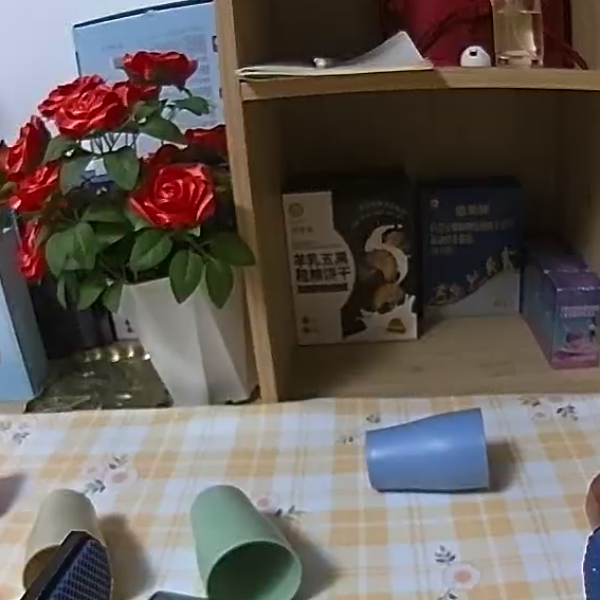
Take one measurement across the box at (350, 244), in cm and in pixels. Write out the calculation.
Physical span ≈ 22.9 cm
Edge pixels: (347, 178), (355, 342)
Span in pixels = sqrt((355 - 347)^2 + (342 - 178)^2) = 164 px
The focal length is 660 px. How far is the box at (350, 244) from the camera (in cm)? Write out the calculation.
Depth = focal length * physical span / span in pixels = 660 * 22.9 / 164 = 92.2 cm
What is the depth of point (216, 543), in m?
0.443
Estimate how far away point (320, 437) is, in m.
0.679
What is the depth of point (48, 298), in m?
0.909
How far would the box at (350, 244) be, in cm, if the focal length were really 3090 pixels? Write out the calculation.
Depth = focal length * physical span / span in pixels = 3090 * 22.9 / 164 = 431.5 cm
